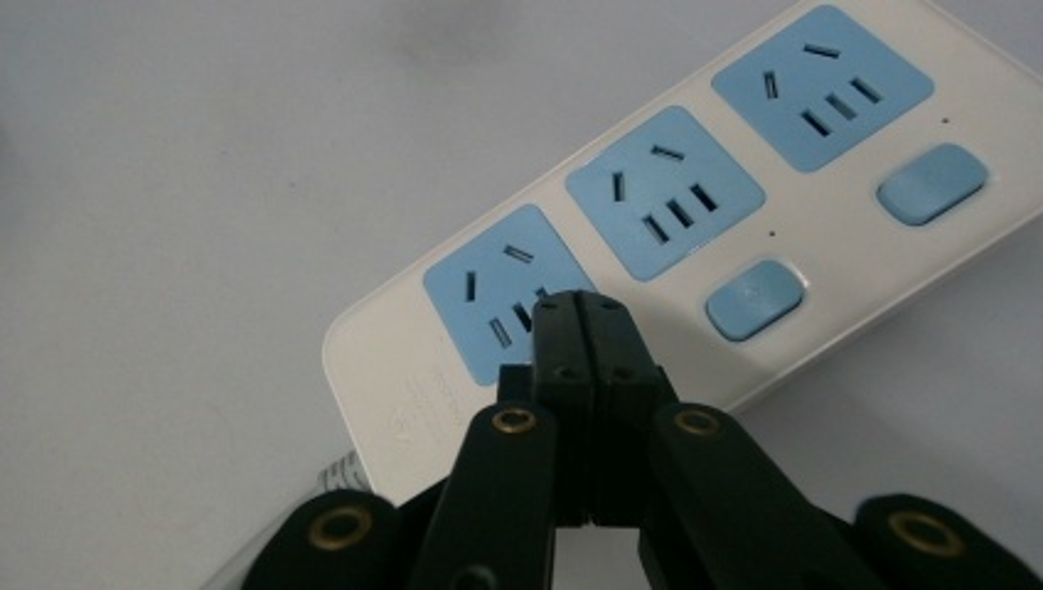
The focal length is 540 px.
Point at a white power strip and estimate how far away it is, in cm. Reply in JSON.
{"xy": [815, 178], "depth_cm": 11.3}
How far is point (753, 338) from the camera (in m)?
0.11
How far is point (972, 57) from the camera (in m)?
0.11
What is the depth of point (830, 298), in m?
0.10
